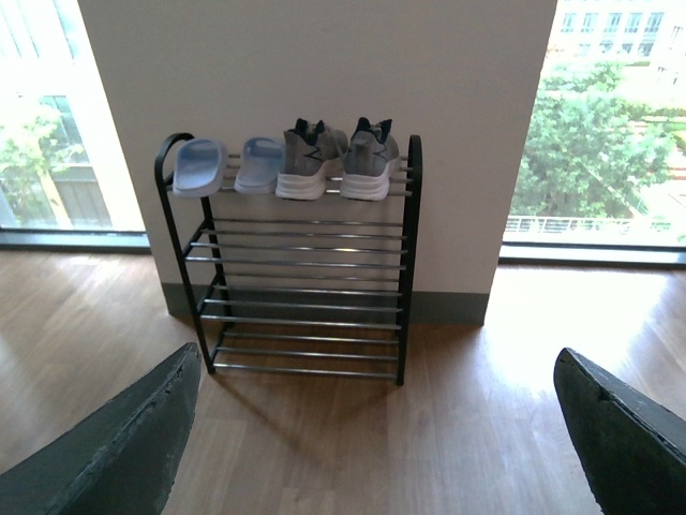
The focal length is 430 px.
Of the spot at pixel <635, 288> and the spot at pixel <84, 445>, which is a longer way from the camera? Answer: The spot at pixel <635, 288>
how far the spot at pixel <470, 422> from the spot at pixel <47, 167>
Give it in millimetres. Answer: 1567 millimetres
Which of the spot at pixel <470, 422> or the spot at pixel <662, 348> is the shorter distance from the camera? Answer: The spot at pixel <470, 422>
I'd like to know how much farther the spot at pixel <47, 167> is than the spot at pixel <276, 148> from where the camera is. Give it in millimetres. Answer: 643 millimetres
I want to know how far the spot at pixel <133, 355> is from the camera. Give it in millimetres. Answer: 1127 millimetres
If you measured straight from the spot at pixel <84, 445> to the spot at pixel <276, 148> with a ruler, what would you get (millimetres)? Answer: 804 millimetres
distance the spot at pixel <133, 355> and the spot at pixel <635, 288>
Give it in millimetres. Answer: 1538 millimetres
